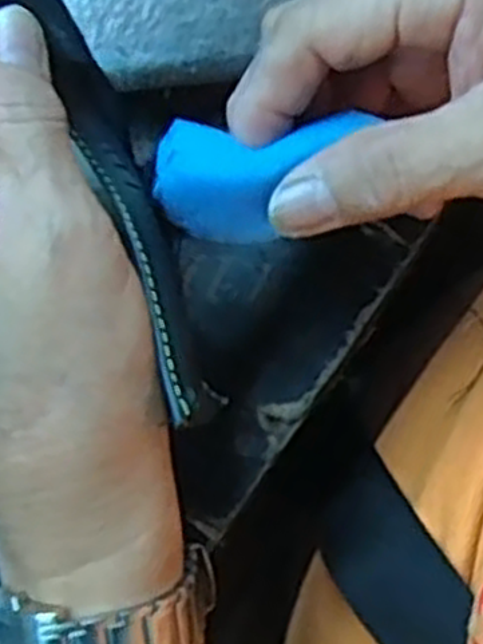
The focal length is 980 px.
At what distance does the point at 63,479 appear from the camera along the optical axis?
20.8 cm

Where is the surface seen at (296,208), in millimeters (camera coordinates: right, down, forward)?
(13, -28, 238)

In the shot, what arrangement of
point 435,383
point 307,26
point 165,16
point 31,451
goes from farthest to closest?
point 435,383 → point 165,16 → point 307,26 → point 31,451

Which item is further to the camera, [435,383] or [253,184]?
[435,383]

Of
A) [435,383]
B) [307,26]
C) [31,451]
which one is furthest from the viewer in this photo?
[435,383]

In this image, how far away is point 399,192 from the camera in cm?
22.7

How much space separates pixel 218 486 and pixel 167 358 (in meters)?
0.083

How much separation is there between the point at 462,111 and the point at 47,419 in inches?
4.53

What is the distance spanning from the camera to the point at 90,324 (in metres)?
0.209

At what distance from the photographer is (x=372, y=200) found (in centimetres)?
22.9

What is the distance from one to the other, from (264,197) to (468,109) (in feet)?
0.172

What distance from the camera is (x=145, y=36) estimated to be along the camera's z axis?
29.5 cm

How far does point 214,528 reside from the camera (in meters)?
0.291

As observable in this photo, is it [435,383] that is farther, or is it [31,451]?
[435,383]

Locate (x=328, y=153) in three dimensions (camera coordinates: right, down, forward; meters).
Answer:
(0.021, -0.040, 0.233)

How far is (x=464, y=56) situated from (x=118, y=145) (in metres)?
0.088

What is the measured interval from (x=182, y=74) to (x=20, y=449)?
0.137 meters

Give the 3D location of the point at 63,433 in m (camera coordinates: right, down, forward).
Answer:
(-0.037, 0.023, 0.206)

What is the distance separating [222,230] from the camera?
24.5cm

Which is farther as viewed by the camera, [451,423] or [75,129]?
[451,423]

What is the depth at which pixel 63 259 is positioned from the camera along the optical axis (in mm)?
208

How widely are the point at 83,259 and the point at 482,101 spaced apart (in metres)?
0.097

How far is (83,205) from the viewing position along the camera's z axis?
215 millimetres
